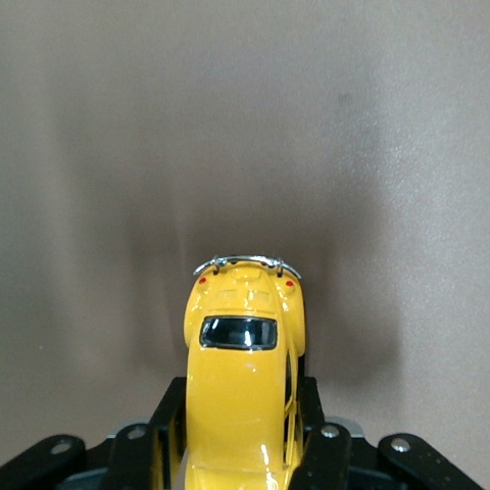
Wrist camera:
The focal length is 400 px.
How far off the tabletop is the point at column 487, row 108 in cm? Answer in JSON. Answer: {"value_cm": 0.0}
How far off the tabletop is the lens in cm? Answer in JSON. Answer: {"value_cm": 15.6}
